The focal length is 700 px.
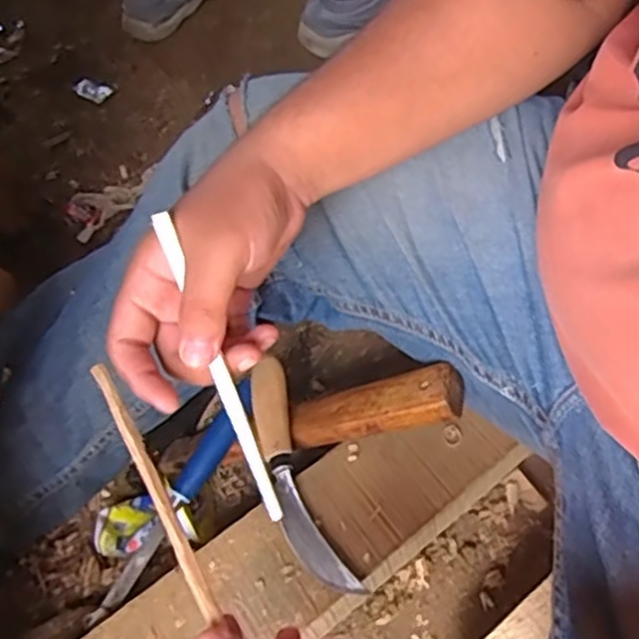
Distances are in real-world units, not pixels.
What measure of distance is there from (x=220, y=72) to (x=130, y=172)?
233 millimetres

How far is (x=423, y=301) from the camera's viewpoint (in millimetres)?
510

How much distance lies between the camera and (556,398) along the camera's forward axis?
0.445 meters

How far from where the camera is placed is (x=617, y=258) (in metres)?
0.312

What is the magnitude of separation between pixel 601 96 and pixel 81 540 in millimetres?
547

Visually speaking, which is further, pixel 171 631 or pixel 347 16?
pixel 347 16

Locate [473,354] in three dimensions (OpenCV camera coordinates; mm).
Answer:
(111, 23, 497)

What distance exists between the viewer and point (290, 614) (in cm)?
50.4

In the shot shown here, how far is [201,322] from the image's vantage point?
35.8cm

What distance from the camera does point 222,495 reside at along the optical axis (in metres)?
0.642

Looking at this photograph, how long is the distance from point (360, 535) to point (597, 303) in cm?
27.6

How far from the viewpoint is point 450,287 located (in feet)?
1.629

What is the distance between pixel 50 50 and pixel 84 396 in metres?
0.745

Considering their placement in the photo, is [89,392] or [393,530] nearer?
[393,530]

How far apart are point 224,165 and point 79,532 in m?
0.399

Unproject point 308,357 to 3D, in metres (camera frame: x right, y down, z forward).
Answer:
(-0.009, 0.035, 0.722)

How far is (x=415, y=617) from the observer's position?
0.585 metres

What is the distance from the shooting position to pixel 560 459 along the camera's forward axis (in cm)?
43.9

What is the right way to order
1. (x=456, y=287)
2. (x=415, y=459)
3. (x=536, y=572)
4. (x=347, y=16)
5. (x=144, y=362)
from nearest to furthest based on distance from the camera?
(x=144, y=362) < (x=456, y=287) < (x=415, y=459) < (x=536, y=572) < (x=347, y=16)

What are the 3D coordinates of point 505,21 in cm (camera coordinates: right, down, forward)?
(10.9, -17.4, 38.2)

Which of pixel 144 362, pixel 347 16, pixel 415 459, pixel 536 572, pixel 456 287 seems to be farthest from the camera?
pixel 347 16

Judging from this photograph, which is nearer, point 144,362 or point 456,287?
point 144,362

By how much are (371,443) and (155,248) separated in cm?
26.0
